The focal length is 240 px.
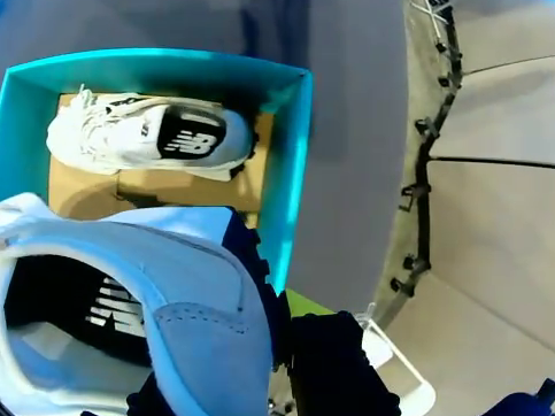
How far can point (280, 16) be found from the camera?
0.299 metres

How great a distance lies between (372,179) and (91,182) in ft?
1.450

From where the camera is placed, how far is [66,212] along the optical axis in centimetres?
27.7

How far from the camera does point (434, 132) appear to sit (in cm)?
114.6

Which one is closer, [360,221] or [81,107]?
[81,107]

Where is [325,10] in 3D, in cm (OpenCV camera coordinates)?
(8.9, -33.6, 31.0)

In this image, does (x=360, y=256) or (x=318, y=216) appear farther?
(x=360, y=256)

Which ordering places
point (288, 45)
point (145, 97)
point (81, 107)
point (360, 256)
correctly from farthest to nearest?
point (360, 256), point (288, 45), point (145, 97), point (81, 107)

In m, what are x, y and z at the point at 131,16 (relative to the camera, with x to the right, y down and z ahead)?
(-0.233, -0.310, 0.247)

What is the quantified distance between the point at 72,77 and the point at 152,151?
0.167 m

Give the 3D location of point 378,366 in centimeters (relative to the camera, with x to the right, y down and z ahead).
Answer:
(53.0, 81.7, 98.3)

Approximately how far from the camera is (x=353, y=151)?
1.181ft

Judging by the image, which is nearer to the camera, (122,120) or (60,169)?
(122,120)

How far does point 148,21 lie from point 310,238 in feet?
1.434

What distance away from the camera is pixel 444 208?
42.50 inches

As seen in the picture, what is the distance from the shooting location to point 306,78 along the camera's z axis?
0.189 metres

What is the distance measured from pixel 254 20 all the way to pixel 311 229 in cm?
34.2

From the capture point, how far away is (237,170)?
0.319 meters

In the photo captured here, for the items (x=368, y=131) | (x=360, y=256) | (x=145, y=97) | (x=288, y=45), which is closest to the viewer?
(x=145, y=97)

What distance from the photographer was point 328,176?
35.8 cm

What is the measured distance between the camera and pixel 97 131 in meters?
0.201

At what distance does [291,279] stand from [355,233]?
0.128 m

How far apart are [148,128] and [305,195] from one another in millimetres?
234
